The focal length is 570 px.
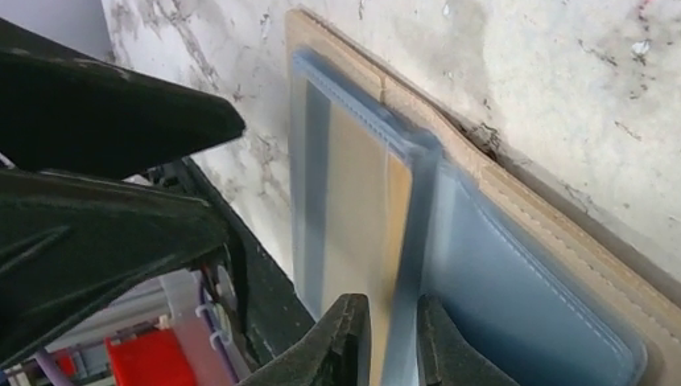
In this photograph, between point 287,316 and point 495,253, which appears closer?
point 495,253

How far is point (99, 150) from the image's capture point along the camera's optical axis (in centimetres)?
19.4

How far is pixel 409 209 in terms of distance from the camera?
5.24 inches

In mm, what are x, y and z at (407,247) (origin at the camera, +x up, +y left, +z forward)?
(-13, -17, 139)

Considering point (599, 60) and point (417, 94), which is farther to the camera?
point (417, 94)

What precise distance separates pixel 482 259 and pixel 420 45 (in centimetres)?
5.1

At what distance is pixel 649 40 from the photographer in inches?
3.16

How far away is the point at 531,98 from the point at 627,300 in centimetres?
4.1

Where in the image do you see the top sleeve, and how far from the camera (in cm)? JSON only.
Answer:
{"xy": [356, 212], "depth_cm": 16.1}

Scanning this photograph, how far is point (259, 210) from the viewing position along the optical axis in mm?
286

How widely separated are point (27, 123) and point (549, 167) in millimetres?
157

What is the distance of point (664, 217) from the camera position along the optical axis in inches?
3.31

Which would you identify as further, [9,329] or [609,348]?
[9,329]

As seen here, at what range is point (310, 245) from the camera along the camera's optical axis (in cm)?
20.2

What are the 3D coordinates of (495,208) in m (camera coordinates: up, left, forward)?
(-0.003, -0.031, 0.112)

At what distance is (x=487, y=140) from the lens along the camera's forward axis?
119 millimetres

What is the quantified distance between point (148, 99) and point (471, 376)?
134mm

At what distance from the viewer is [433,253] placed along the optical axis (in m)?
0.135
